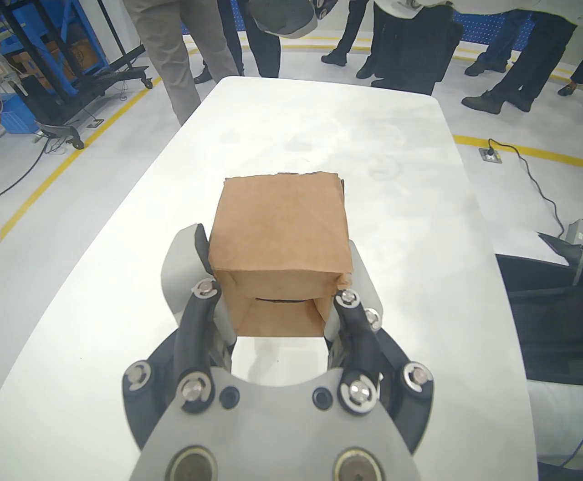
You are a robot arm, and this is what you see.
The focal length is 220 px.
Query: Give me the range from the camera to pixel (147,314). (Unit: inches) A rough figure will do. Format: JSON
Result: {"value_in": 10}
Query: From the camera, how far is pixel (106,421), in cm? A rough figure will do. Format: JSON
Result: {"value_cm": 20}
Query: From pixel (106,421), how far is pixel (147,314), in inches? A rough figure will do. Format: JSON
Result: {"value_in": 4}
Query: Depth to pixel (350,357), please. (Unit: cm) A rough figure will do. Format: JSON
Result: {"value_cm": 7}
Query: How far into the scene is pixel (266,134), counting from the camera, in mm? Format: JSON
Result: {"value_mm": 463}
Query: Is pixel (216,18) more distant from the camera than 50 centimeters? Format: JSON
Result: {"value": true}
